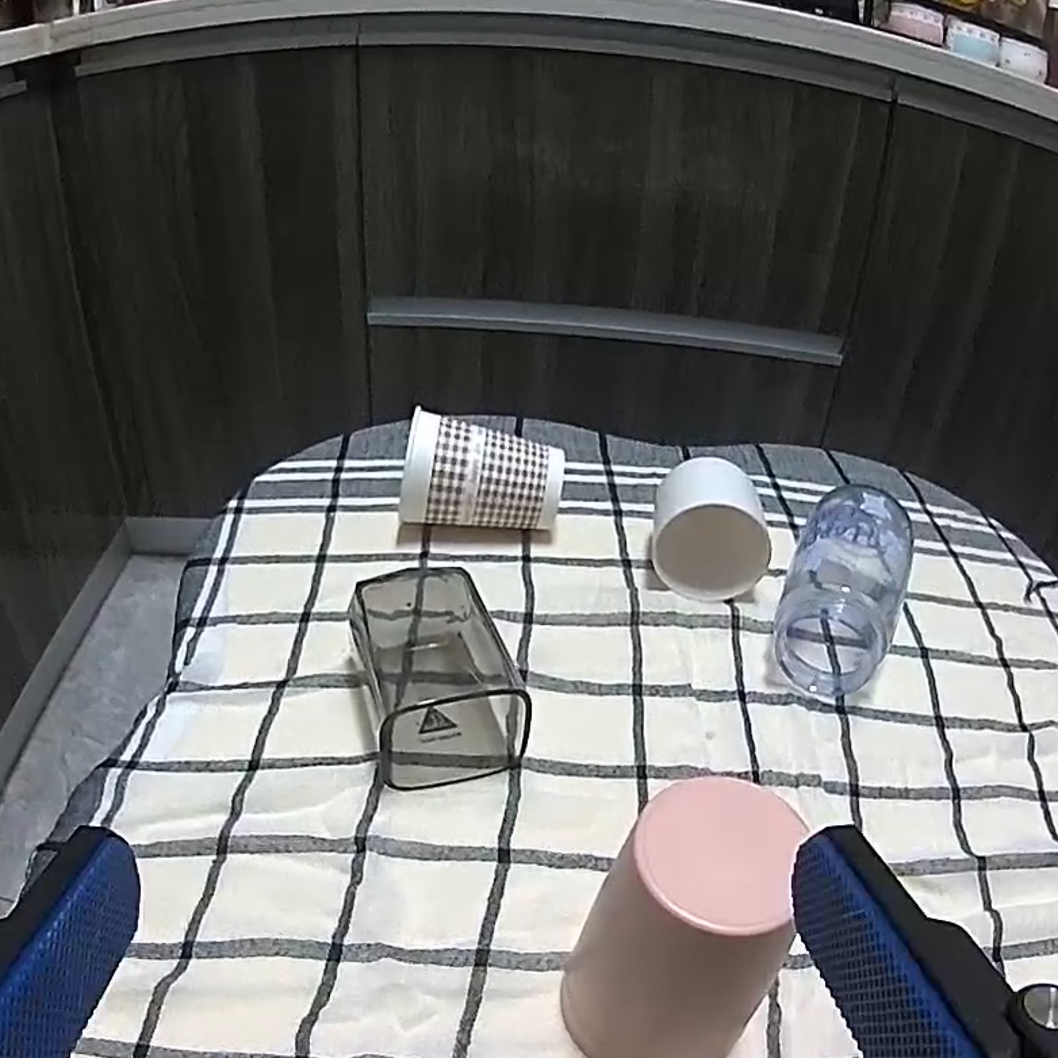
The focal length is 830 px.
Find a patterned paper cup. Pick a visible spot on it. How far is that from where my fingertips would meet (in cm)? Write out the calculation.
Where the fingertips would meet: pixel (463, 819), depth ≈ 13.1 cm
Patterned paper cup: pixel (478, 486), depth ≈ 48.3 cm
Forward = object depth - fingertip depth = 48.3 - 13.1 = 35.2 cm
Right of the fingertips ≈ 0.8 cm
Down from the fingertips ≈ -10.3 cm
Total distance = √(forward² + right² + down²) = √(35.2² + 0.8² + (-10.3)²) = 36.7 cm
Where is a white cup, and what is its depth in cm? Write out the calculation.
Pixel: (710, 532)
Edges: (703, 599), (722, 459)
Size in the image = √((722 - 703)² + (599 - 459)²) = 141 px
Real size ≈ 8.3 cm
Depth = focal length × real size / size in the image = 830 × 8.3 / 141 = 48.9 cm
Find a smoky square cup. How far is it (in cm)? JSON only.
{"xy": [437, 678], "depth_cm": 34.9}
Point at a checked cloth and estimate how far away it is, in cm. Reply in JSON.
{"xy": [337, 969], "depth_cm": 30.1}
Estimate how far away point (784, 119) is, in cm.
75.2
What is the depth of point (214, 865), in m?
0.333
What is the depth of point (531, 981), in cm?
29.9
